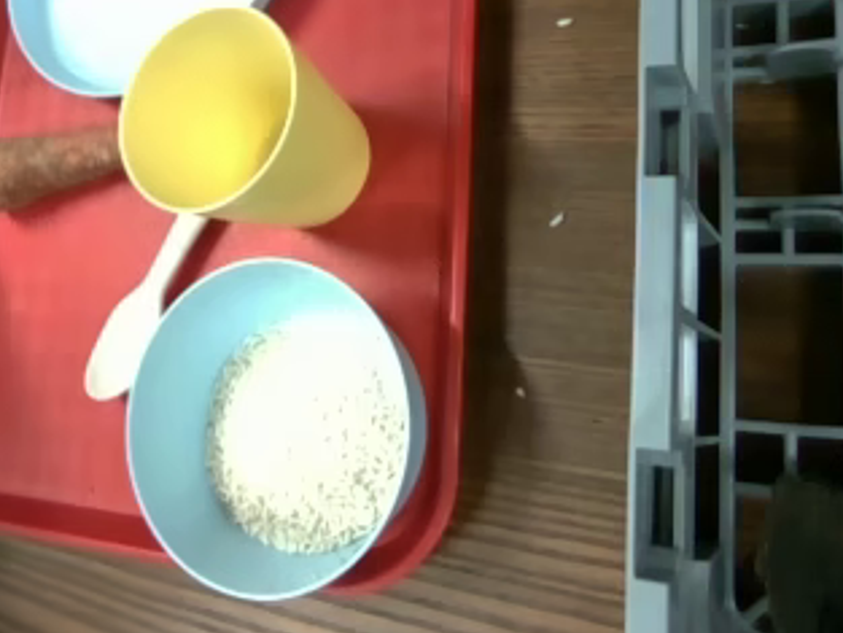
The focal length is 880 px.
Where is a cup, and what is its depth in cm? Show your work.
Pixel: (238, 133)
Endpoints: (154, 48), (312, 225)
Apparent size = √((312 - 154)² + (225 - 48)²) = 237 px
Real size ≈ 9.1 cm
Distance = focal length × real size / apparent size = 880 × 9.1 / 237 = 33.8 cm
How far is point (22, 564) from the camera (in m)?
0.410
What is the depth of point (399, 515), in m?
0.323
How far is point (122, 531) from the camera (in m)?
0.373
